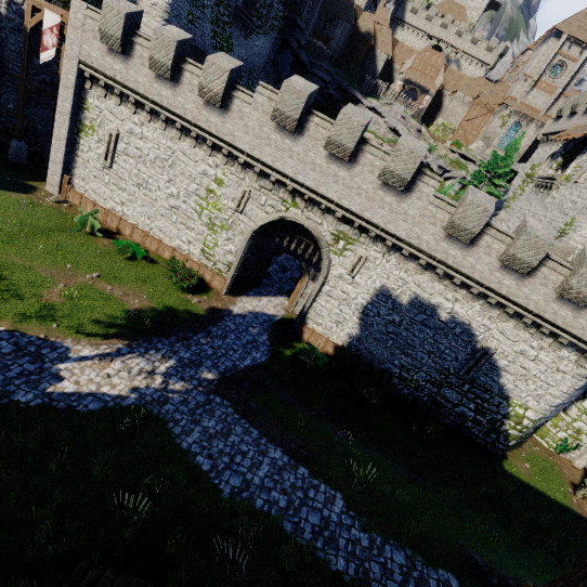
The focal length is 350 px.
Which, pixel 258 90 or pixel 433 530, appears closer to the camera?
pixel 433 530

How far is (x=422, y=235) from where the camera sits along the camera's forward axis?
57.2 ft

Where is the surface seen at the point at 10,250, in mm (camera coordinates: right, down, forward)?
(-13692, -2071, 16533)

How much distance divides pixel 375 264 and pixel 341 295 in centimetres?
261

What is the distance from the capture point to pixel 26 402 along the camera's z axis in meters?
11.2

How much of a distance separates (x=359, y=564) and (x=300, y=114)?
58.1 feet

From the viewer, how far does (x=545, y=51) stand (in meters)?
44.8

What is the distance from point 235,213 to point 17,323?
1152 cm

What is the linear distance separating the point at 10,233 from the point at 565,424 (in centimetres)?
3565

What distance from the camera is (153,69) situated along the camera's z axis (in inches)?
694

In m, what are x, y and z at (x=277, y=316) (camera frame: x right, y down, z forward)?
(-1.04, 1.52, 22.75)

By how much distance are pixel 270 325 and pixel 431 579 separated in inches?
552

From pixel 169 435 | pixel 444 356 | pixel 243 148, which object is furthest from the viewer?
pixel 444 356

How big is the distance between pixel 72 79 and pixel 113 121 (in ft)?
9.43

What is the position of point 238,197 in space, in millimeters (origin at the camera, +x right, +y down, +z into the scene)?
(-3094, -5415, 19514)

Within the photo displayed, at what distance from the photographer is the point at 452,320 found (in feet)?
62.5

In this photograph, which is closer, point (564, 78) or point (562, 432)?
point (562, 432)

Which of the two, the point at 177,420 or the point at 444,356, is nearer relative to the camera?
the point at 177,420

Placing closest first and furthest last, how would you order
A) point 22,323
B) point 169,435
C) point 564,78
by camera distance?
point 169,435
point 22,323
point 564,78

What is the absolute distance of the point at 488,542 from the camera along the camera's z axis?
44.6 feet

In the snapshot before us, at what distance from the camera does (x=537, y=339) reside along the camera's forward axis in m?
18.1

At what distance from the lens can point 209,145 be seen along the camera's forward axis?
18.7 meters

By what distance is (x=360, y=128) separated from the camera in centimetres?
1598
